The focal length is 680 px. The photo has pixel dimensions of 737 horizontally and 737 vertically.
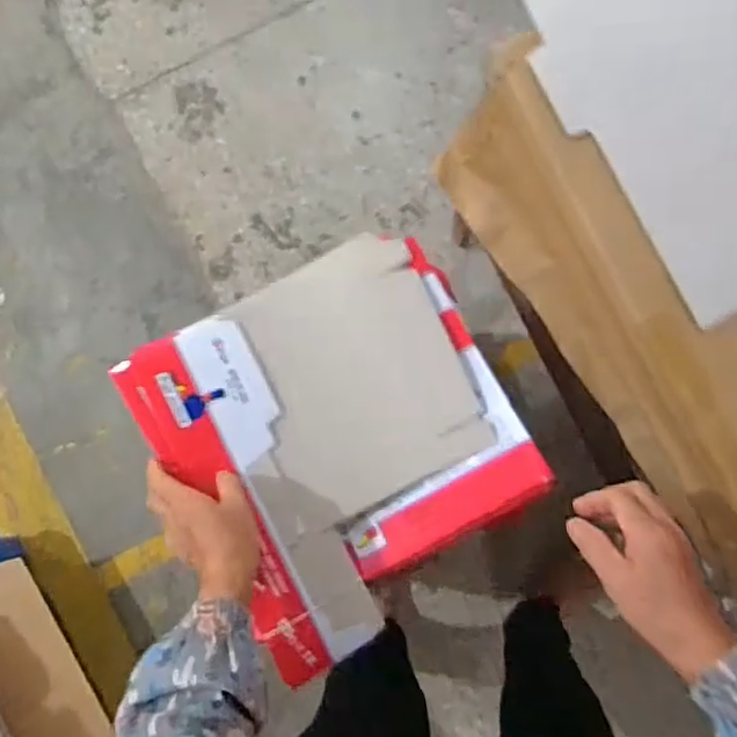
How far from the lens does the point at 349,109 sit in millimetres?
1344

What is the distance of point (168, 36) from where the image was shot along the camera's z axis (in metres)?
1.365

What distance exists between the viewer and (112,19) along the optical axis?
1355mm

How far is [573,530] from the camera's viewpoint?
0.523 m

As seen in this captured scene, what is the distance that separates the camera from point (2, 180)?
131.6cm

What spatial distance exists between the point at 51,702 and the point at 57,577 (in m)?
0.220

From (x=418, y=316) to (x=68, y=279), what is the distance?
0.890m

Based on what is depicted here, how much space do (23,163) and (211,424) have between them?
95.2cm

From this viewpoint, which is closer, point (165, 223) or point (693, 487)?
point (693, 487)

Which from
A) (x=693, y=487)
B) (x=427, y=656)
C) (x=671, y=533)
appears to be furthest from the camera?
(x=427, y=656)

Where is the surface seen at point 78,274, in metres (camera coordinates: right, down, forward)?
(-0.560, -0.182, 1.322)

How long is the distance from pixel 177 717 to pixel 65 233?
1.082 metres

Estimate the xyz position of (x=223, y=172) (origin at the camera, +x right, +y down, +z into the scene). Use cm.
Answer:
(-28.2, -38.1, 132.9)

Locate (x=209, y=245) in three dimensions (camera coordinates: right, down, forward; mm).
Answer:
(-307, -238, 1318)

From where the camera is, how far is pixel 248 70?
134.8 cm

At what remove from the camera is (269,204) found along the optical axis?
1.320m

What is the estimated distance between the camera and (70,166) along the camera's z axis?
1307 mm

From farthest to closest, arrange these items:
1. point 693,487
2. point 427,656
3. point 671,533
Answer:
point 427,656, point 693,487, point 671,533

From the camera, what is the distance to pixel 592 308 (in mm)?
676

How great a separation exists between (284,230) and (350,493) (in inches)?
29.74

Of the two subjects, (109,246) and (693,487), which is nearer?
(693,487)

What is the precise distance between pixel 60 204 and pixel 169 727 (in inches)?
43.94

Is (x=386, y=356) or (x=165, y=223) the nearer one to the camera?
(x=386, y=356)
